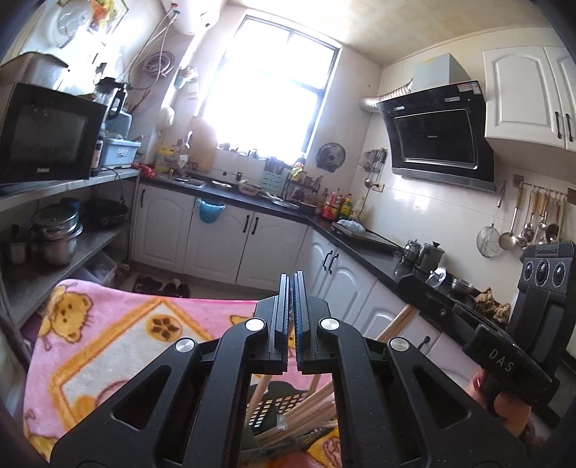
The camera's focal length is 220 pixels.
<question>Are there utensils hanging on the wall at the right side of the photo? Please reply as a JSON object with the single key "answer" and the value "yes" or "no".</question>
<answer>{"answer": "yes"}</answer>
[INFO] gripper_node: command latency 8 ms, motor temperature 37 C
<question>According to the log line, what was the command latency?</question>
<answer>8 ms</answer>
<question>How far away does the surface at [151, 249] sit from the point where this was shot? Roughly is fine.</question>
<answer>1.4 m</answer>
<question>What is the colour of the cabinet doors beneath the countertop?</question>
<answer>The cabinet doors beneath the countertop are white.</answer>
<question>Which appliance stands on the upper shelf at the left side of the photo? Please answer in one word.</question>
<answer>Microwave</answer>
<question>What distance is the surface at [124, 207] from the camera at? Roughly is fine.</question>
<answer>1.2 m</answer>
